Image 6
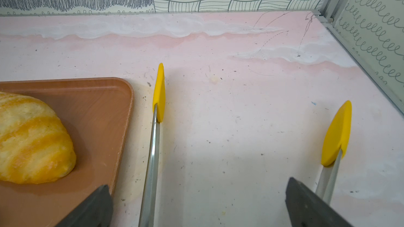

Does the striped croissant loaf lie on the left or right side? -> left
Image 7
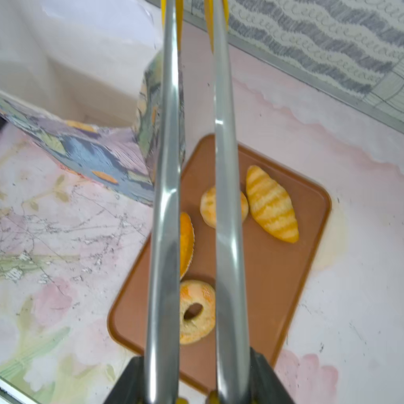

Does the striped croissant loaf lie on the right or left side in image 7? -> right
